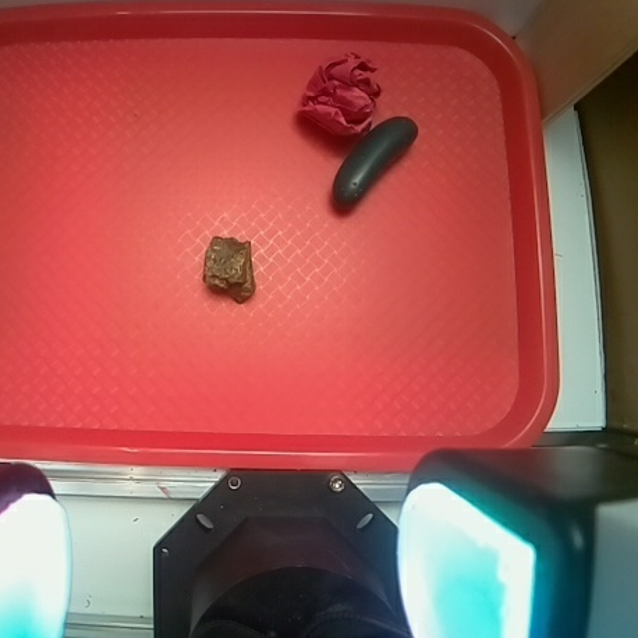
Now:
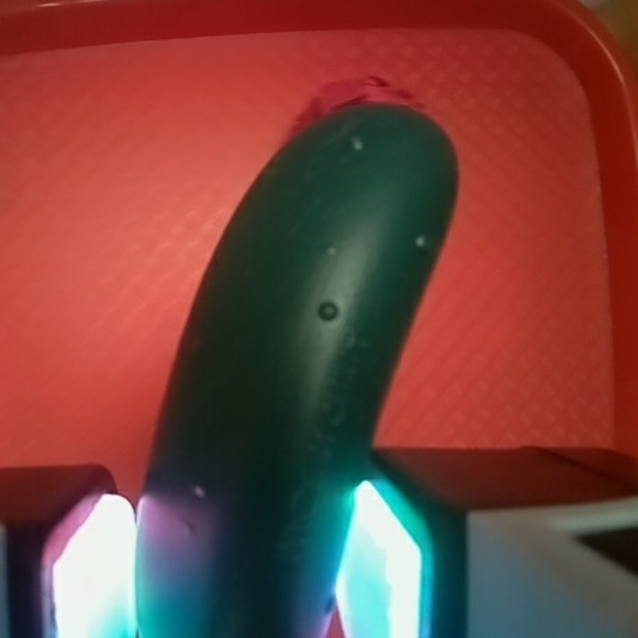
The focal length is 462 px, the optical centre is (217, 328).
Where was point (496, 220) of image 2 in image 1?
[431, 156]
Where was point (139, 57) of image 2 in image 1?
[220, 41]
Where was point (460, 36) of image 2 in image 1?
[416, 47]
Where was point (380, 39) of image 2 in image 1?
[366, 45]
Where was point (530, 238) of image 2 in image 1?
[454, 169]
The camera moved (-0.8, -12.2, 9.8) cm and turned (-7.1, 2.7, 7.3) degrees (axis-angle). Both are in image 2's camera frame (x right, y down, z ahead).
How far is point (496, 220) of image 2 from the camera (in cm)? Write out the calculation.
Same point in image 1: (431, 156)
Lens distortion: too large to triangulate
Depth by eye: about 19.0 cm
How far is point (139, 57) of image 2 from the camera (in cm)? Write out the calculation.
Same point in image 1: (220, 41)
Lens distortion: too large to triangulate
Depth by eye: about 18.4 cm
